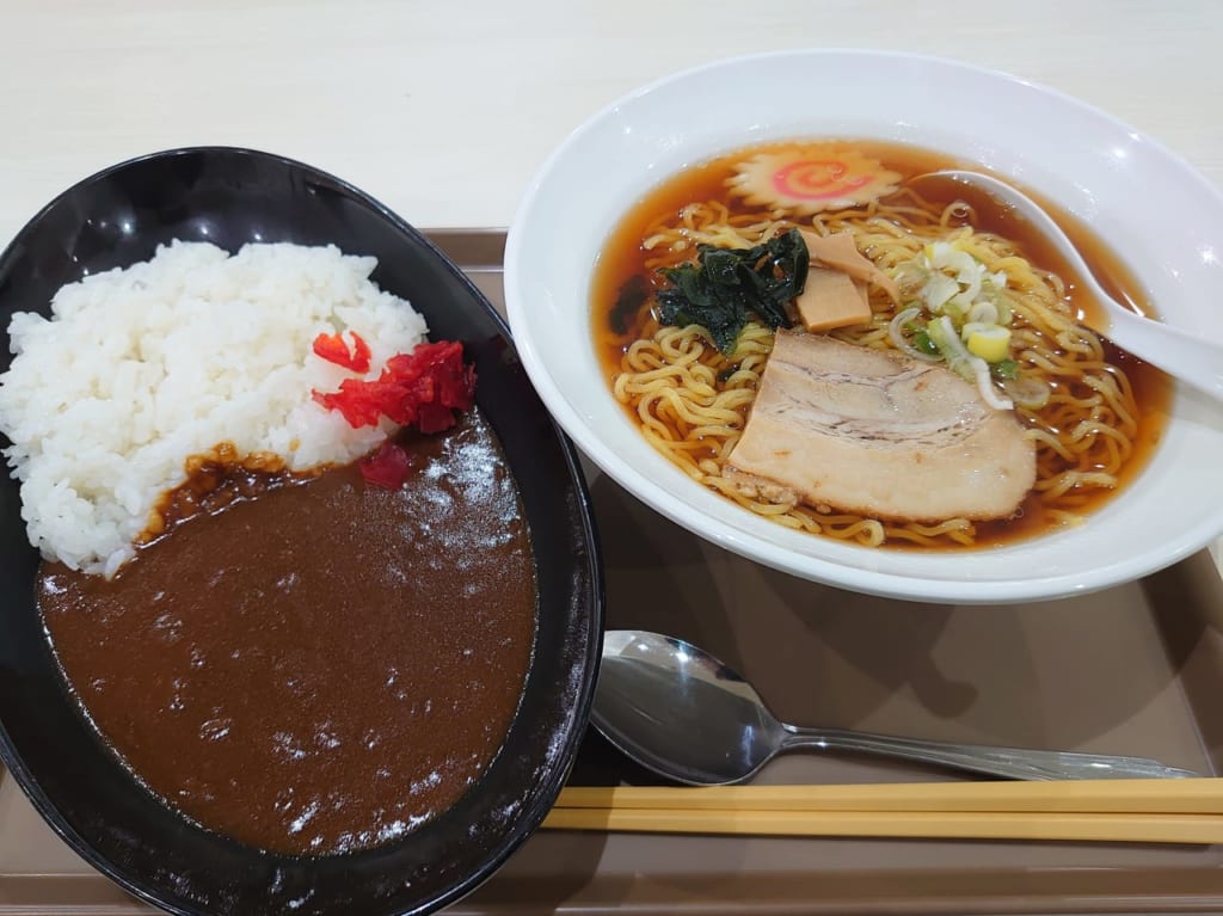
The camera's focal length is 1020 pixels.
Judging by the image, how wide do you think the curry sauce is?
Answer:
Best guess: 139 millimeters.
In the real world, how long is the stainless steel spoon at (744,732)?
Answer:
Maybe 172 millimeters.
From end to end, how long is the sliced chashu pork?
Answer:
Around 83 millimeters long.
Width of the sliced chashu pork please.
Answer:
It's about 48 millimeters across.
